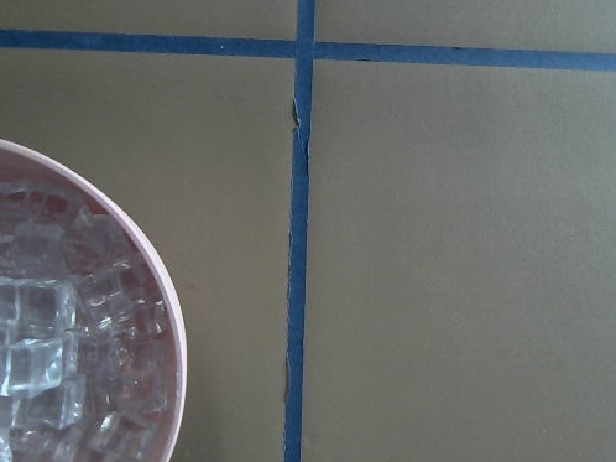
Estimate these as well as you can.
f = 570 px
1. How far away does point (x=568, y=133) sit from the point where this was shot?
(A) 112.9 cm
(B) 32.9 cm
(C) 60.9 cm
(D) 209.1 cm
(B) 32.9 cm
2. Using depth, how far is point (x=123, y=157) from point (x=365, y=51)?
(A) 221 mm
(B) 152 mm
(B) 152 mm
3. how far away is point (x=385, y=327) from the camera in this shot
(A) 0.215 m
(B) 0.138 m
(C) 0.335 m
(C) 0.335 m
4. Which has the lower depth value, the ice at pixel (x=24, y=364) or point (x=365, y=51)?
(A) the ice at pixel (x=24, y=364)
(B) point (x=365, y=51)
(A) the ice at pixel (x=24, y=364)
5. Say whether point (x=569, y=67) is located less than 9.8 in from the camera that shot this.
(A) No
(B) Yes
(A) No
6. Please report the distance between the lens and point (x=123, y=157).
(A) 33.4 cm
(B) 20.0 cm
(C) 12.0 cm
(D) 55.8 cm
(A) 33.4 cm
